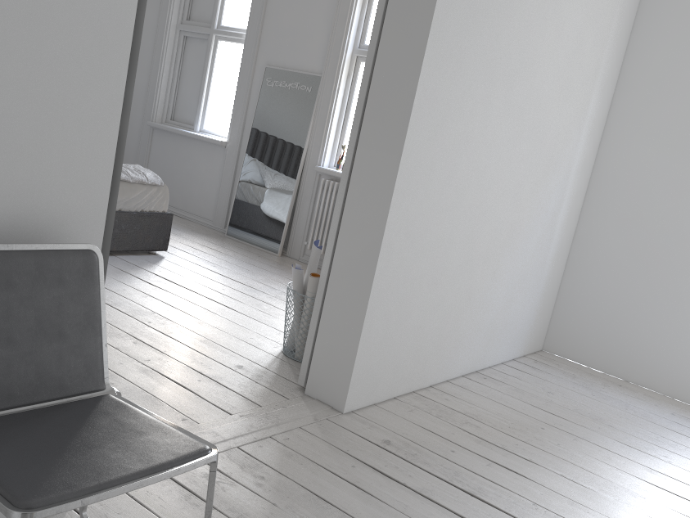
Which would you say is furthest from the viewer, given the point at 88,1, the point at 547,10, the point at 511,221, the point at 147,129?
the point at 147,129

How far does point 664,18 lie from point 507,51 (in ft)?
5.57

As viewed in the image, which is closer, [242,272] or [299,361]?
[299,361]

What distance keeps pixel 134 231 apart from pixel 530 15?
2.98m

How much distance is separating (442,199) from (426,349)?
777 mm

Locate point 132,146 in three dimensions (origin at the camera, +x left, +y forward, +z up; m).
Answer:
(2.21, 7.53, 1.17)

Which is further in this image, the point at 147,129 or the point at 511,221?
the point at 147,129

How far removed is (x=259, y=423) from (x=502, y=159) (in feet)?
5.91

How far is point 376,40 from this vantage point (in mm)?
2999

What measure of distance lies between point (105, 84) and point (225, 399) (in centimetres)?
158

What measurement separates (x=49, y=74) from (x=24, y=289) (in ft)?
1.63

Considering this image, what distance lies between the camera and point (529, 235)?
13.8ft

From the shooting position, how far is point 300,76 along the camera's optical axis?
615 cm

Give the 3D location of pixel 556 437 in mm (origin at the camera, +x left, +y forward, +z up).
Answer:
(-988, 3395, -836)

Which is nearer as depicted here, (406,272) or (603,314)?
(406,272)

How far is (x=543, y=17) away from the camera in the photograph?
357 cm

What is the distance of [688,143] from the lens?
4.40 m

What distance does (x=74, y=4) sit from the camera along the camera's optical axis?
5.49 ft

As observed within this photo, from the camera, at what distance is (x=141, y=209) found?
504cm

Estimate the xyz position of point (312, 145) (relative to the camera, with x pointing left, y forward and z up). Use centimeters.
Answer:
(27, 609, 95)

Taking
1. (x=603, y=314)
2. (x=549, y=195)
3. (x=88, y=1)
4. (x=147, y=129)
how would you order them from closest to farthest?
(x=88, y=1)
(x=549, y=195)
(x=603, y=314)
(x=147, y=129)

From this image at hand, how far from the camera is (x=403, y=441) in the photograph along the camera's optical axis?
297 cm

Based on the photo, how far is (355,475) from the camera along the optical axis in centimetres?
259
